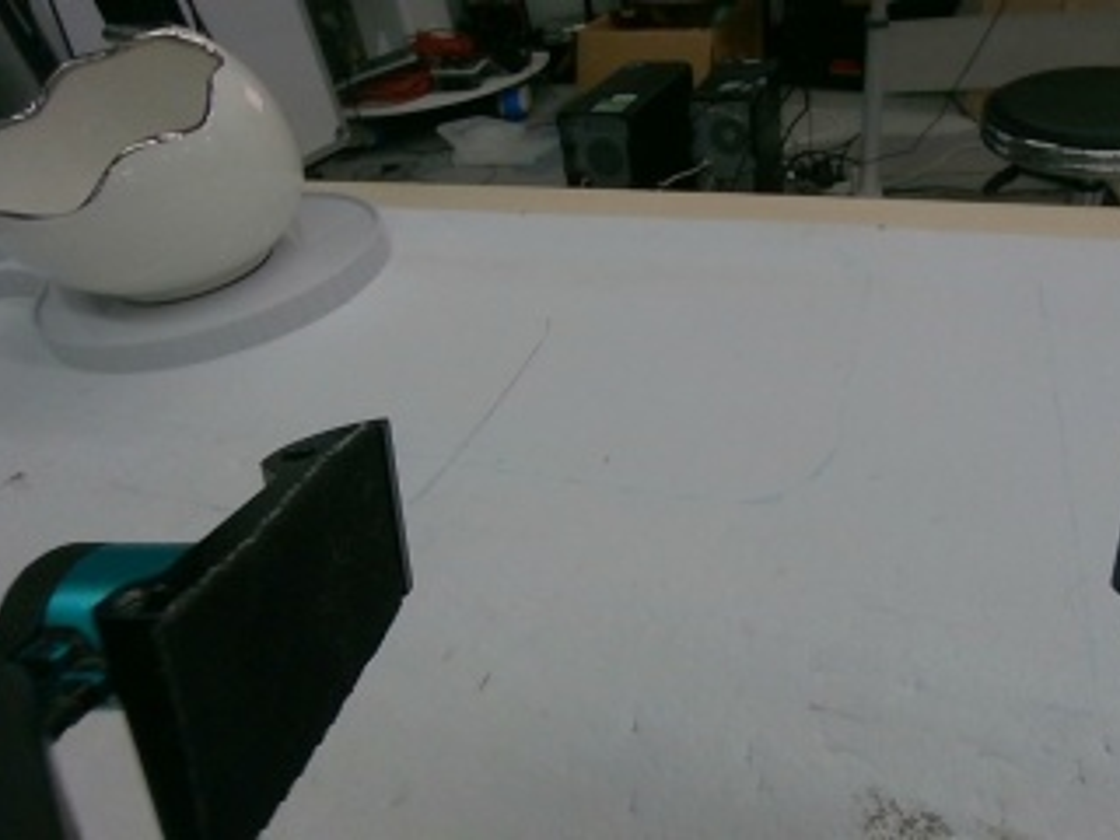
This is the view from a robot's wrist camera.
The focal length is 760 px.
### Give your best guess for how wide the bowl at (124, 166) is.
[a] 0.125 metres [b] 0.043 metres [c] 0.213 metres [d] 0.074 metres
a

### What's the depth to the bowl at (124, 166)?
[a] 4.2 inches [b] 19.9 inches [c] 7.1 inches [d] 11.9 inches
d

